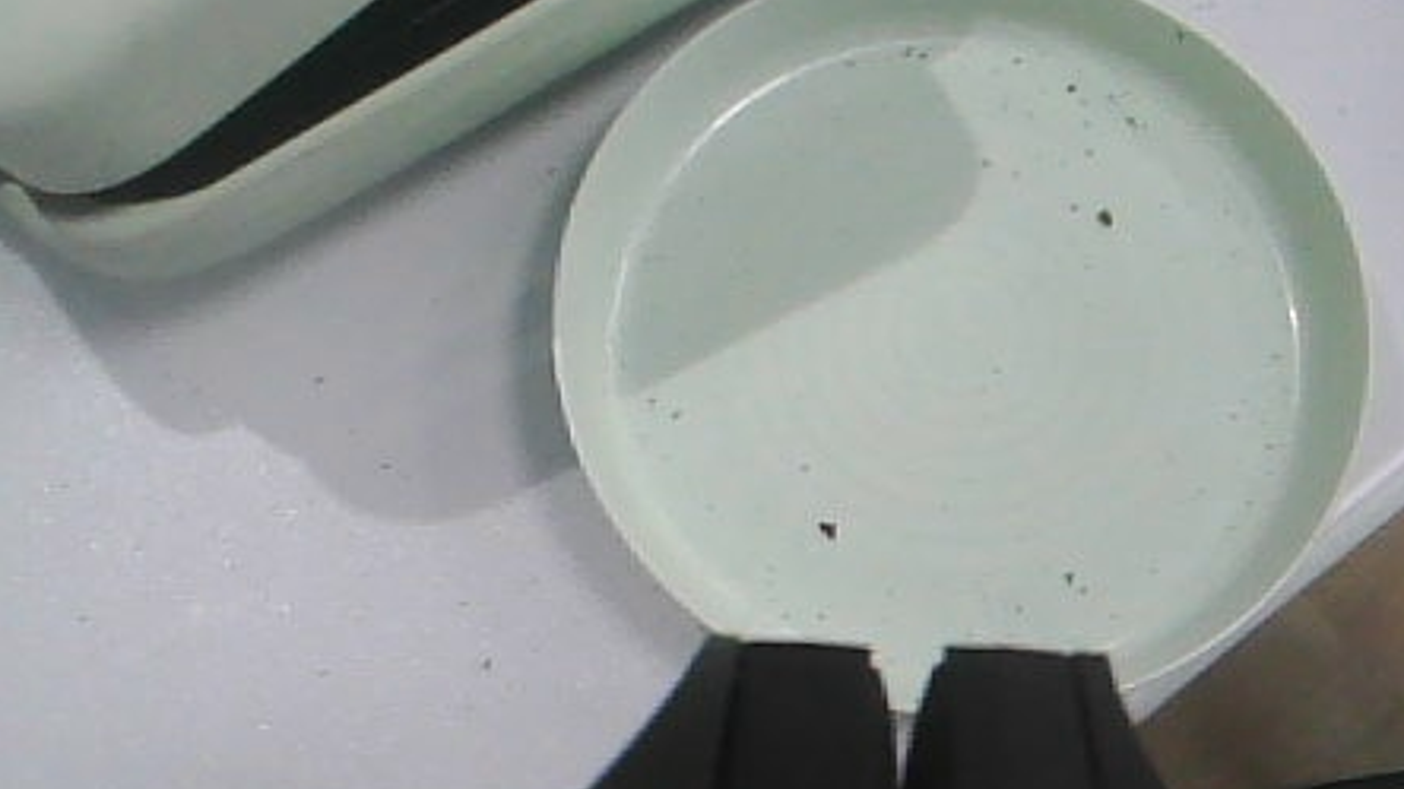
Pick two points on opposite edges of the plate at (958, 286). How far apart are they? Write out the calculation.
True span ≈ 18.4 cm
Opposite edges: (559, 364), (1365, 296)
Span in the image = √((1365 - 559)² + (364 - 296)²) = 809 px
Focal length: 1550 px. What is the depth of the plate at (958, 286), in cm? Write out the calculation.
Depth = focal length · true span / span in the image = 1550 · 18.4 / 809 = 35.3 cm
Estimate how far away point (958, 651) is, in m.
0.109
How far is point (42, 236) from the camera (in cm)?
31.0
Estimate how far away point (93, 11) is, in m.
0.269
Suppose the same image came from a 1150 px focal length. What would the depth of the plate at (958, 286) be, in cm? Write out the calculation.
Depth = focal length · true span / span in the image = 1150 · 18.4 / 809 = 26.2 cm
